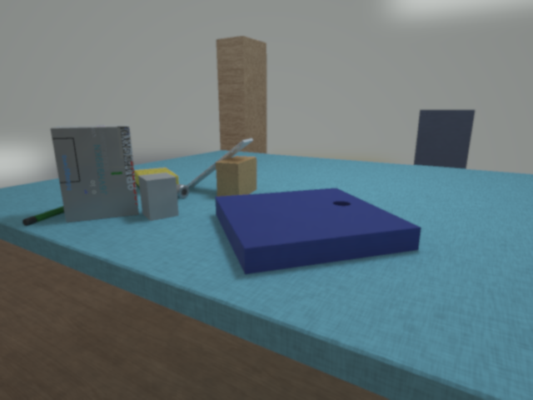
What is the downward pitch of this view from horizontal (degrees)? about 15 deg
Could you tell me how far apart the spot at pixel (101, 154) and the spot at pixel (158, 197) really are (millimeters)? about 97 mm
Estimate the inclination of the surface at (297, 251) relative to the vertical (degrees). about 0 deg
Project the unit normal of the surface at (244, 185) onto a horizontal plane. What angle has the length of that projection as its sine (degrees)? about 90 deg
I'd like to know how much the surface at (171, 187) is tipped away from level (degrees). about 90 deg
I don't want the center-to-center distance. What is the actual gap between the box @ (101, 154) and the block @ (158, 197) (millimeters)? about 5 mm
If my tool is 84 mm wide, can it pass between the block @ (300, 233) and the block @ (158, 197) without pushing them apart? nope
